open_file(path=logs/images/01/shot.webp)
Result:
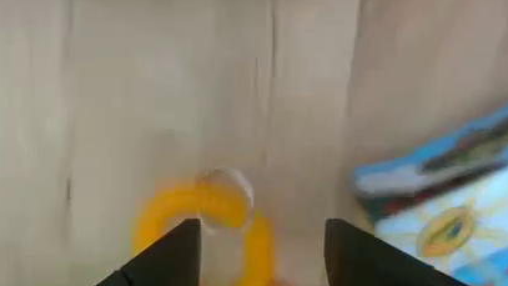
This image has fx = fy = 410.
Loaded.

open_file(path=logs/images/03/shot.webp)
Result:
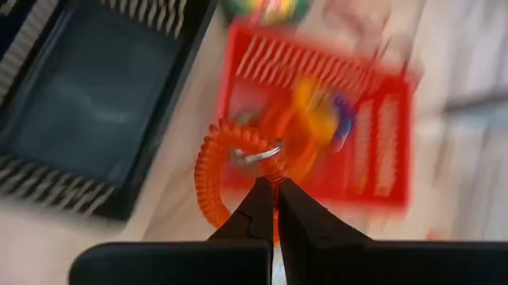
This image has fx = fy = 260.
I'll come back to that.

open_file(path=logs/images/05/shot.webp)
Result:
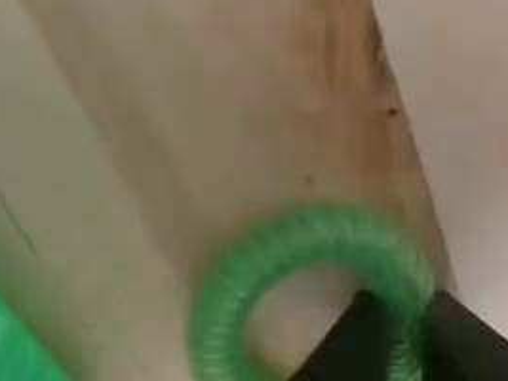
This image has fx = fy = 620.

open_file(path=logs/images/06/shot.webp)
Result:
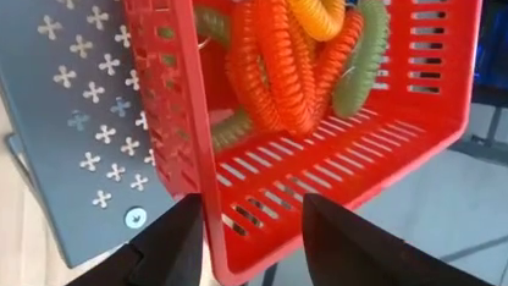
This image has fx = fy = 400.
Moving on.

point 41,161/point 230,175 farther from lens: Point 230,175
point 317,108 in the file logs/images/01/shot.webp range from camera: 13.7 centimeters
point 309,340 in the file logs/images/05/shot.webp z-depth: 11.1 centimeters
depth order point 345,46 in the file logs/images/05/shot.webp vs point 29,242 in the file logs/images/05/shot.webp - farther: Point 29,242 in the file logs/images/05/shot.webp
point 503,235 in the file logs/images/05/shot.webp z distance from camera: 9.7 centimeters
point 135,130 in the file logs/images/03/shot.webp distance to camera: 18.9 centimeters
